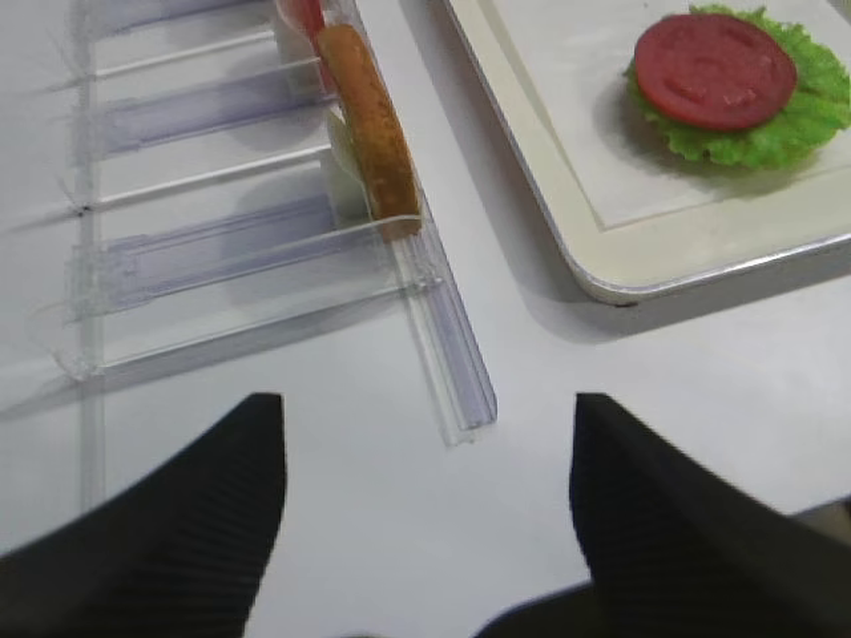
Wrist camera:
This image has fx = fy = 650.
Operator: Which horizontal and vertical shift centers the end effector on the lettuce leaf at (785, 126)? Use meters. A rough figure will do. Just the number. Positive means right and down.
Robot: [+0.19, -0.02]
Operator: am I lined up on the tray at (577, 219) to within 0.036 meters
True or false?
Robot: false
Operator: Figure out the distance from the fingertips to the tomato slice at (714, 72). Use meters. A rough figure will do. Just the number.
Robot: 0.31
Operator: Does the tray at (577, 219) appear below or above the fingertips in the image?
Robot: above
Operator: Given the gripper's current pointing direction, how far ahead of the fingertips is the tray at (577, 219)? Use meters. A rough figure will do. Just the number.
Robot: 0.23
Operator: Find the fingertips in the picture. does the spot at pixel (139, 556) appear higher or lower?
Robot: lower
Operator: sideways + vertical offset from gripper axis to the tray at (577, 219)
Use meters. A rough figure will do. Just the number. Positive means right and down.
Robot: [+0.08, +0.02]
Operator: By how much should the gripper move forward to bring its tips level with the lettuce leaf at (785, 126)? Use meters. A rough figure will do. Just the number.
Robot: 0.24
